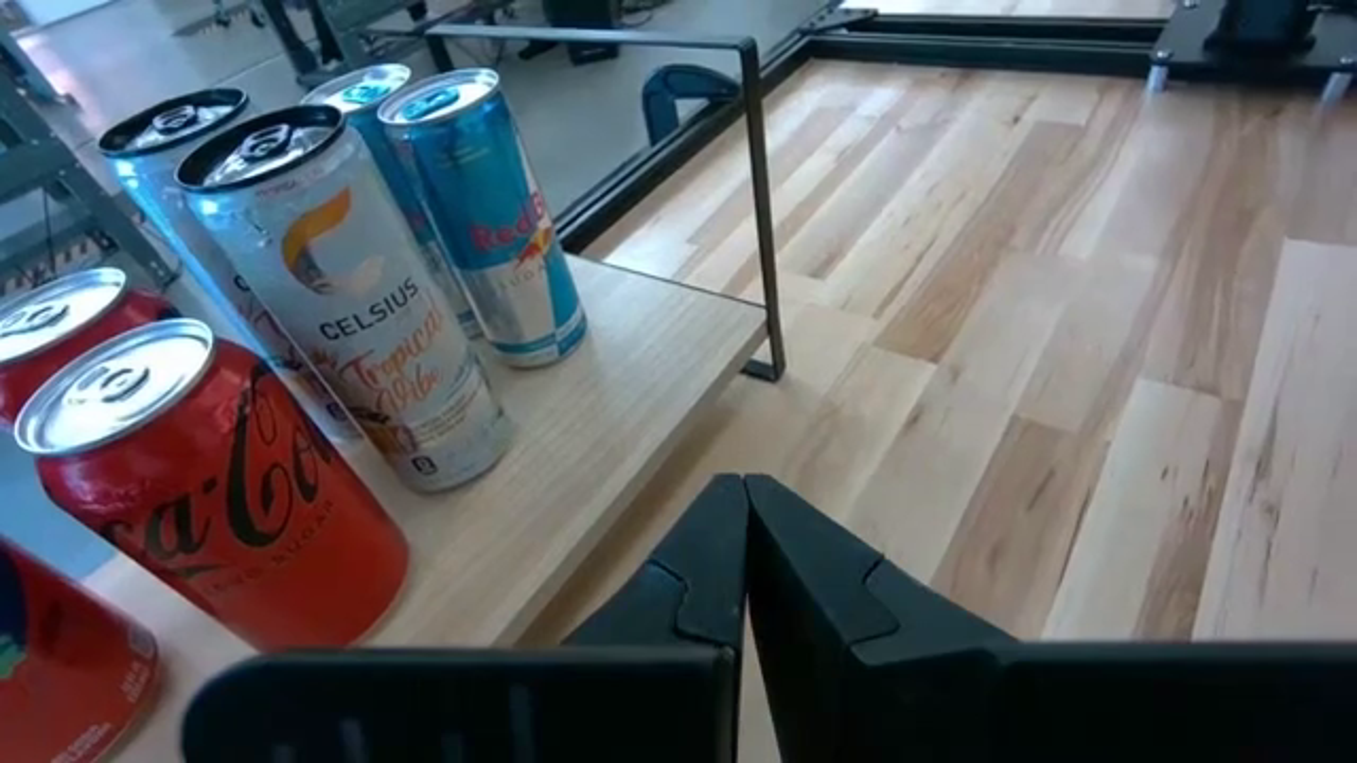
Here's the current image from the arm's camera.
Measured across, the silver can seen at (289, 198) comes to 5.2 centimeters.
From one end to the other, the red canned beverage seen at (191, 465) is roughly 12.9 centimeters.
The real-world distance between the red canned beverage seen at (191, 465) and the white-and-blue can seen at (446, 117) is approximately 15.7 centimeters.
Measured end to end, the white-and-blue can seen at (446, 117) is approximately 13.9 centimeters.
